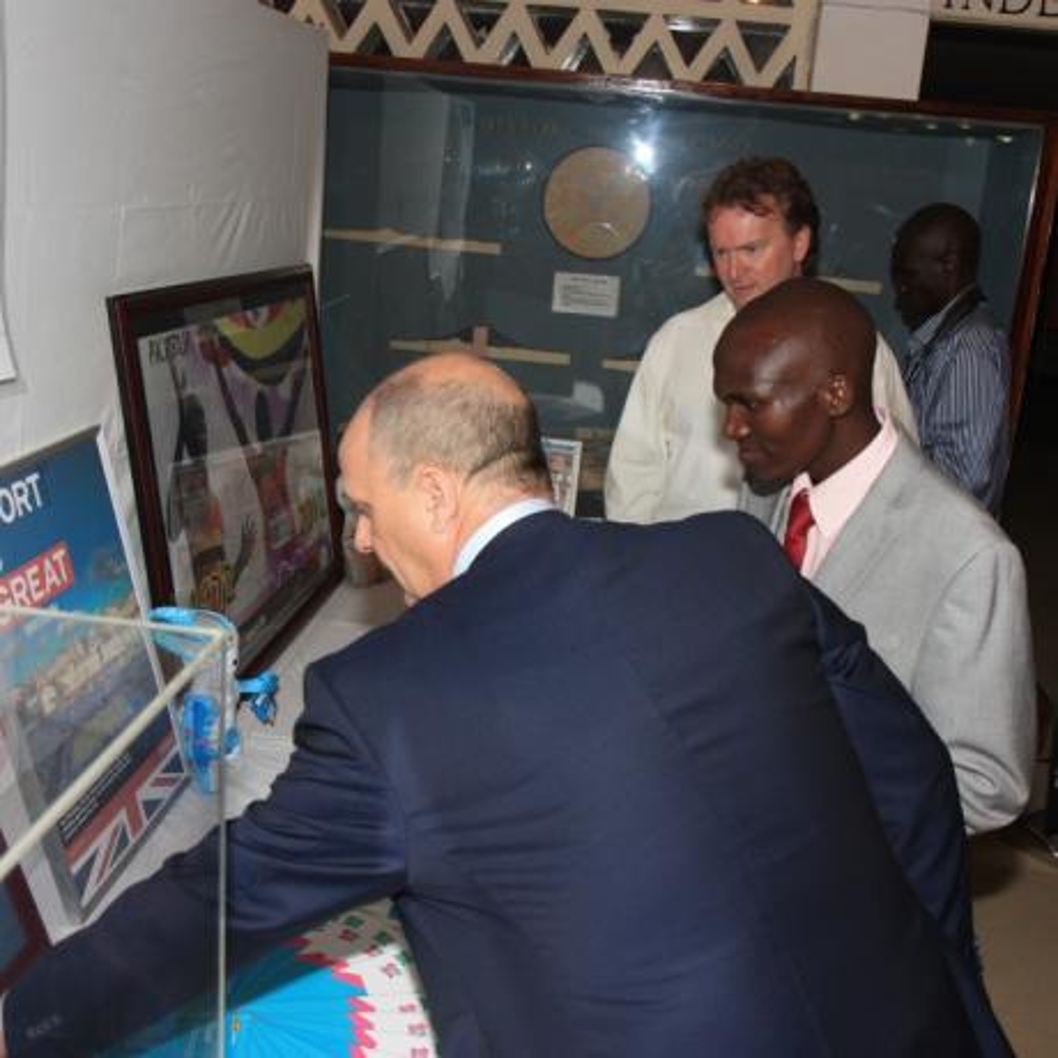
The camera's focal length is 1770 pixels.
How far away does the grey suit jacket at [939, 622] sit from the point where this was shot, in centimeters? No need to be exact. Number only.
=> 249
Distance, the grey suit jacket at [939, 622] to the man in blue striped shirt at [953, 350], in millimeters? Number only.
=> 1487
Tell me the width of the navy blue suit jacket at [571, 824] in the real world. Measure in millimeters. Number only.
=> 599
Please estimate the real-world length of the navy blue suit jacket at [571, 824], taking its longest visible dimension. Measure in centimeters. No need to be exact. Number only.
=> 102
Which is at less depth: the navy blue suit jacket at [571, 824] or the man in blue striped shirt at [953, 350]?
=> navy blue suit jacket
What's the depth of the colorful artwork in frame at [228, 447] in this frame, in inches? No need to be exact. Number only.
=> 120
